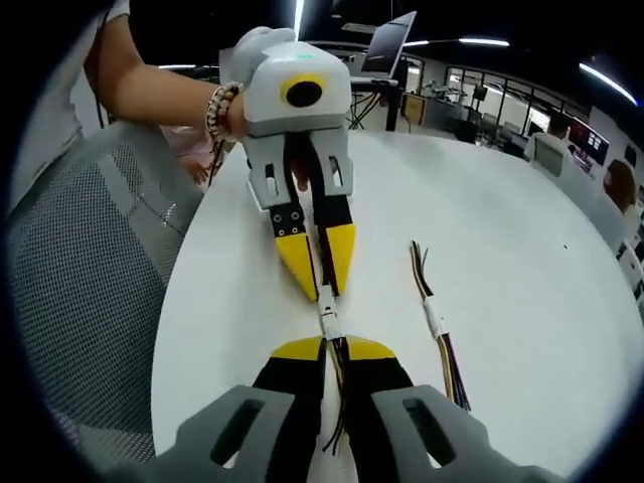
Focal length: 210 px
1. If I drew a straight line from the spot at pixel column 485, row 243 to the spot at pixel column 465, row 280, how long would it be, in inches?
3.2in
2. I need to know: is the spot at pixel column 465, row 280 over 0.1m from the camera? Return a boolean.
true
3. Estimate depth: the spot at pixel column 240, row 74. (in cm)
10.5cm
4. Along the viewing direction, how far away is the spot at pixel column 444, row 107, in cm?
339.7cm
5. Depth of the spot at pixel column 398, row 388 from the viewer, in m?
0.059m
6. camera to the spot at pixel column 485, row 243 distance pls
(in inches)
8.3in
